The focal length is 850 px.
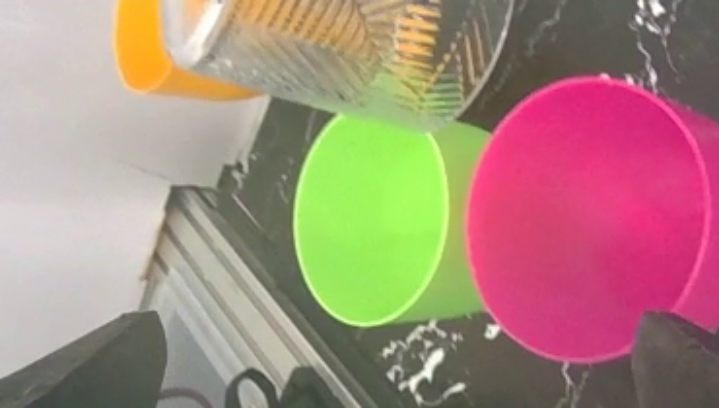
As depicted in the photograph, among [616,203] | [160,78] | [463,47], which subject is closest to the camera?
[463,47]

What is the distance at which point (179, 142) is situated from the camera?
0.716 meters

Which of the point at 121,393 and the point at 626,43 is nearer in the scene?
the point at 121,393

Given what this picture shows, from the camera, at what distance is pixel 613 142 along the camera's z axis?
0.915 ft

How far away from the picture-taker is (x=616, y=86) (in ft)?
0.769

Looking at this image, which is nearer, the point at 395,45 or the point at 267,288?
the point at 395,45

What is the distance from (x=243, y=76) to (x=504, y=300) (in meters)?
0.113

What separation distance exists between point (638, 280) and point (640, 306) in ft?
0.047

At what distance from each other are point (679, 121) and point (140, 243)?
60.2 centimetres

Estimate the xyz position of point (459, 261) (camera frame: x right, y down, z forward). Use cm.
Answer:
(3.5, 2.0, 28.7)

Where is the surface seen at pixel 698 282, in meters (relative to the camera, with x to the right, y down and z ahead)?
(0.089, 0.021, 0.214)

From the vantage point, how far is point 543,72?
1.501 feet

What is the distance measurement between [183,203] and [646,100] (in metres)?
0.561

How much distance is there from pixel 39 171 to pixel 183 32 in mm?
506

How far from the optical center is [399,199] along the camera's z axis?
1.147 feet

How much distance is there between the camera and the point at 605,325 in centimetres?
26.7

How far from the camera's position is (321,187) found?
34.0cm

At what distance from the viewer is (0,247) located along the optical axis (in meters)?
0.675

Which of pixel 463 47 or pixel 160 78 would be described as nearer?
pixel 463 47

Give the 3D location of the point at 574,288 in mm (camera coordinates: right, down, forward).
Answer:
(74, 29, 284)

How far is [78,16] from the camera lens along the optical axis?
0.611m

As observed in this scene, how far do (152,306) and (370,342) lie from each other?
11.53 inches

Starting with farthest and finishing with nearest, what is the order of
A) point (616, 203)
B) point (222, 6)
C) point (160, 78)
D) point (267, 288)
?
point (267, 288) → point (160, 78) → point (616, 203) → point (222, 6)
